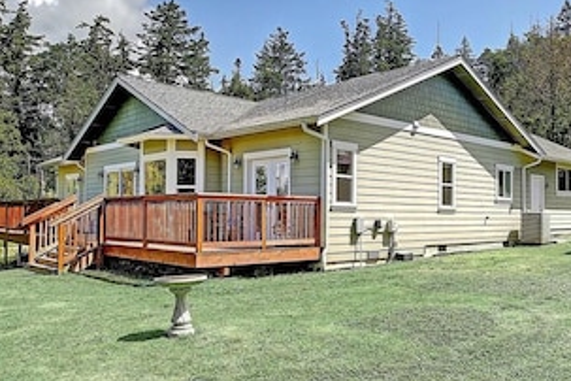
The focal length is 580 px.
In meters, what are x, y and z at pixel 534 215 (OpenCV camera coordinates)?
(7.72, 0.77, 17.06)

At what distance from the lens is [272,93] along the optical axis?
6628 cm

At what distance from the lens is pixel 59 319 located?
787 cm

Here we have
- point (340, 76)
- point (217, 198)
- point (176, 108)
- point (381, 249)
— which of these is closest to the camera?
point (217, 198)

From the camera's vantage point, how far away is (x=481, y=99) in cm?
1569

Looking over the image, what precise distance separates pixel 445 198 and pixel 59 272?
30.9 feet

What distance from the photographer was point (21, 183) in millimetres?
45449

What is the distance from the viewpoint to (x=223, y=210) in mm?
10917

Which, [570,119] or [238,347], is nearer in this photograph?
[238,347]

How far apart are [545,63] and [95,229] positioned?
34855 mm

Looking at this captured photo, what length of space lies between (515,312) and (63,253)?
10.2 meters

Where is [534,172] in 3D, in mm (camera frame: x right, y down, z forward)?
(8781, -640, 19534)

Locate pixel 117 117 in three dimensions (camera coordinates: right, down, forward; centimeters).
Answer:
(-492, -211, 1855)

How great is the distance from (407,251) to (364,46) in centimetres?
6008

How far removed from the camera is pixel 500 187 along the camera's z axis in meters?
16.7

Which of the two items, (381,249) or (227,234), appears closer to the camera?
(227,234)

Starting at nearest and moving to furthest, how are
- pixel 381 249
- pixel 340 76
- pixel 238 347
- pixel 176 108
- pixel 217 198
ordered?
pixel 238 347 < pixel 217 198 < pixel 381 249 < pixel 176 108 < pixel 340 76

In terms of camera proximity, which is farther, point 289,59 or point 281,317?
point 289,59

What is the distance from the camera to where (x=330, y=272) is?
11.5m

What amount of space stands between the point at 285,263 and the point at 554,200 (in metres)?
13.2

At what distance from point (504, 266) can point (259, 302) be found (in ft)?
17.0

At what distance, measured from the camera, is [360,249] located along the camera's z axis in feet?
41.4

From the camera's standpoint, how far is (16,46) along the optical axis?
5209cm
